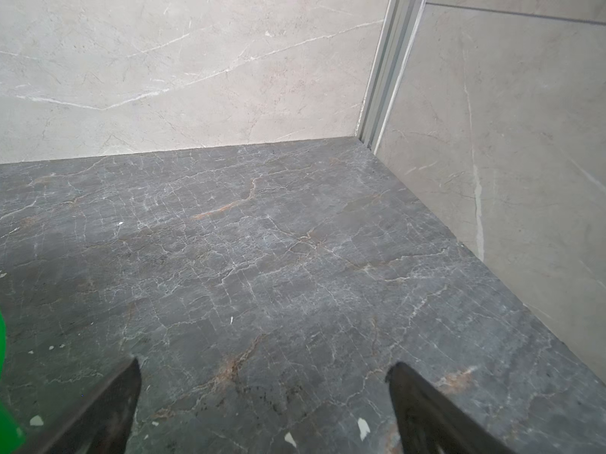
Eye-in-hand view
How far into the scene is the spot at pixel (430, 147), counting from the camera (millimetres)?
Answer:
The depth is 409 millimetres.
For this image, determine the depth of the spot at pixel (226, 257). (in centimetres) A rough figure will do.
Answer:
Maybe 25 centimetres.
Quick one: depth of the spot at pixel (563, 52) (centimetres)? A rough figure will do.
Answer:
It's about 27 centimetres away.
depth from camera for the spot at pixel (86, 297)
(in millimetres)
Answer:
Looks like 197 millimetres.
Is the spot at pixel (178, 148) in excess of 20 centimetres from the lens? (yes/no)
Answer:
Yes.
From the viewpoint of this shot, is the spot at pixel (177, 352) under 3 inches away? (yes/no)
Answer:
No.
